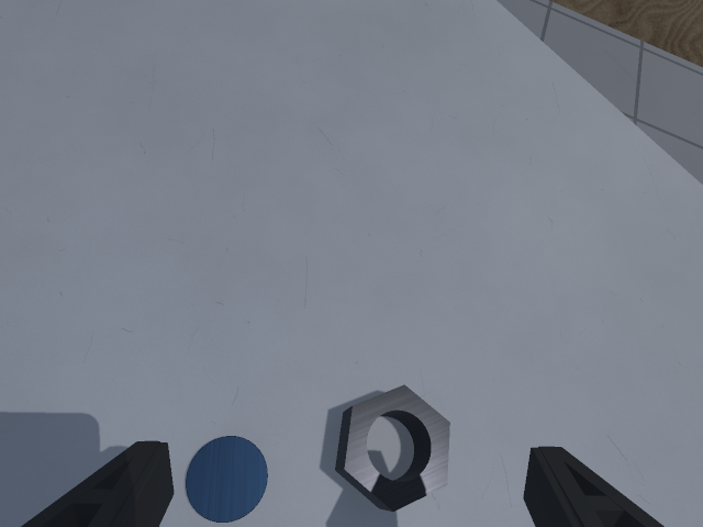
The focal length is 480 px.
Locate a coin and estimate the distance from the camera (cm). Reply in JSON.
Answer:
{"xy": [226, 479], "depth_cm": 14.9}

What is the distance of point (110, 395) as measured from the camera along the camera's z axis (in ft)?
0.504

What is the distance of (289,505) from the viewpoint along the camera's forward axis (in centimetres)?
15.1

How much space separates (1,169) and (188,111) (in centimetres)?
7.1

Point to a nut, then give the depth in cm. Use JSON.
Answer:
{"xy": [424, 443], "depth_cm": 15.6}

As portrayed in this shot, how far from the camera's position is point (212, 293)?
17.3cm

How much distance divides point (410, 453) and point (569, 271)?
0.346 feet

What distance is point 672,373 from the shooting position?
0.198 m

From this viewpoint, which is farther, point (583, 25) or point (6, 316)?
point (583, 25)

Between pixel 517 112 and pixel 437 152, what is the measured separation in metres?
0.054

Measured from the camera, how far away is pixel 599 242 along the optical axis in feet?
0.716

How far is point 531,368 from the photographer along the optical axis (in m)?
0.187

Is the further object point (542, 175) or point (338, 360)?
point (542, 175)

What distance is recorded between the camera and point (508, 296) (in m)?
0.197

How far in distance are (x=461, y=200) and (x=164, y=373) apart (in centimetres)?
13.8

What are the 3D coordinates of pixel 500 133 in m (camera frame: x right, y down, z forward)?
(0.072, -0.063, 0.233)

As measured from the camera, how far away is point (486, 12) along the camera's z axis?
26.8 centimetres

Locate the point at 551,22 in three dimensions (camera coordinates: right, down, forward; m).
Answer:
(0.114, -0.138, 0.277)

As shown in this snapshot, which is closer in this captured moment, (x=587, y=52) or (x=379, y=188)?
(x=379, y=188)
